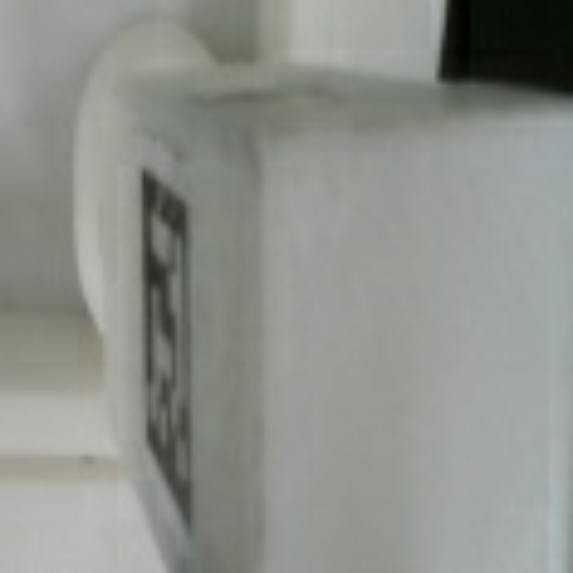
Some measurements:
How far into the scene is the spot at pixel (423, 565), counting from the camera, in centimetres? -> 6.5
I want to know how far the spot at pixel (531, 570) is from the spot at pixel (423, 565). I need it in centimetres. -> 1.0
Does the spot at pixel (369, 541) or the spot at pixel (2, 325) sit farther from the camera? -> spot at pixel (2, 325)
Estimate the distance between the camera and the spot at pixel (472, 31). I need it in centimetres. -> 16.9
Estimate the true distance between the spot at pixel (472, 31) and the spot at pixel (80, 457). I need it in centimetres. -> 9.6
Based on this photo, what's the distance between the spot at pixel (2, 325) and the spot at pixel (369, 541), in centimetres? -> 10.1
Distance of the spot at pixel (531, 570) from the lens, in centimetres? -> 6.8
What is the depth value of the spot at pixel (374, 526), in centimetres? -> 6.3
